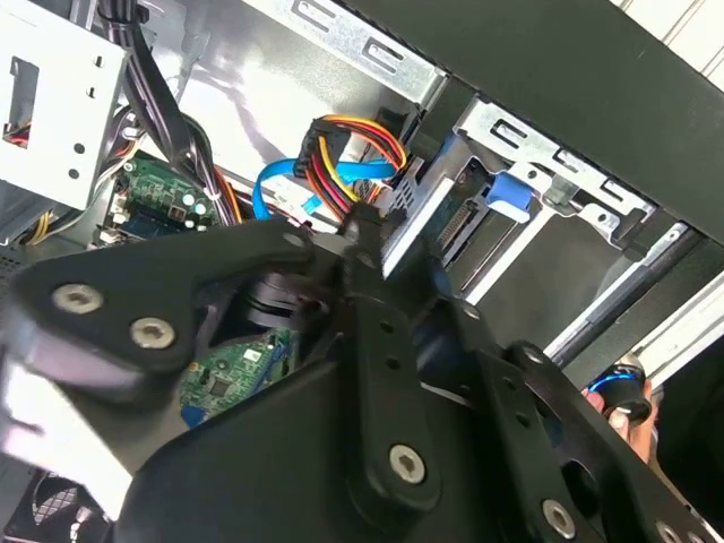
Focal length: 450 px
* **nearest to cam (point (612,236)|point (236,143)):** point (612,236)
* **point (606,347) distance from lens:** 19 cm
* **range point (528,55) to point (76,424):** 14 cm
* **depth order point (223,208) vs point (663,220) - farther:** point (223,208)
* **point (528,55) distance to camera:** 13 cm
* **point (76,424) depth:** 6 cm
